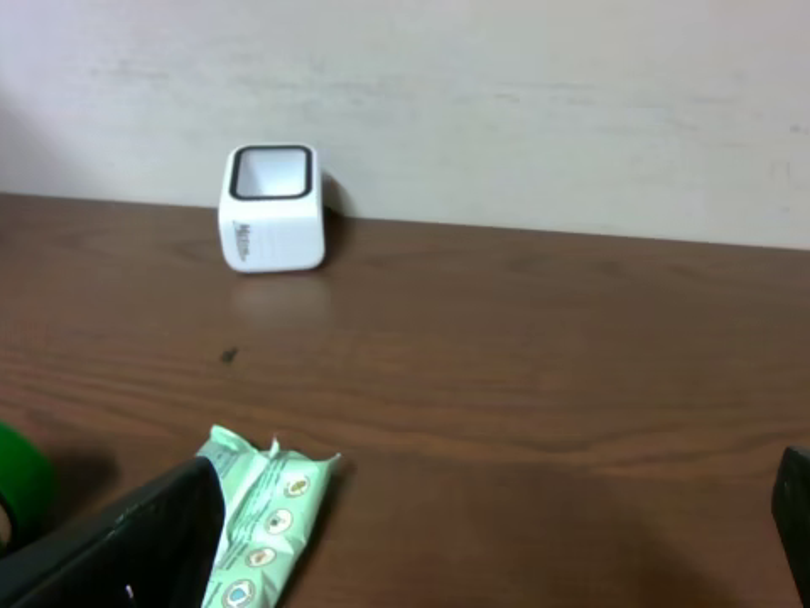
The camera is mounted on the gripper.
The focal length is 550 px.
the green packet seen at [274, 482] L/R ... Left
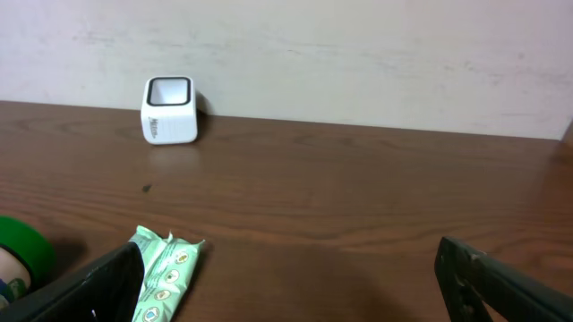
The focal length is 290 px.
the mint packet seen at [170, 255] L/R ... Left
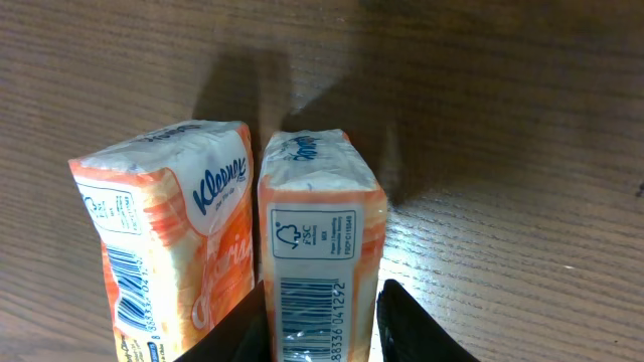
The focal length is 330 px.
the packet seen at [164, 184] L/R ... Left
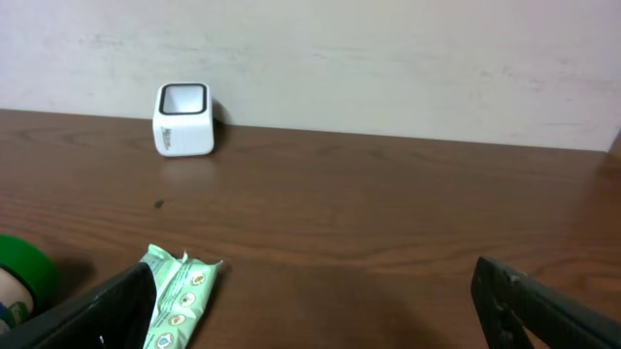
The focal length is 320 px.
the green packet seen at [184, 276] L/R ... Left
